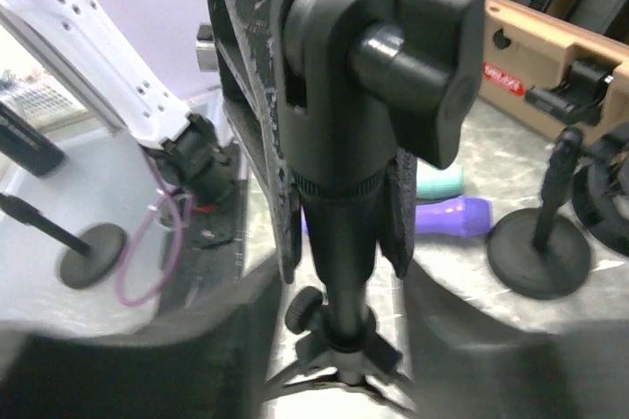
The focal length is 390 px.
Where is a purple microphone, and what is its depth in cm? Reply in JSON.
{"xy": [457, 217], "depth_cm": 43.9}
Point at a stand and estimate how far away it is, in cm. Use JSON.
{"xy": [538, 248], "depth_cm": 41.8}
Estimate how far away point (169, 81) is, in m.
0.77
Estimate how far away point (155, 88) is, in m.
0.45
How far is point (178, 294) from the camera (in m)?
0.52
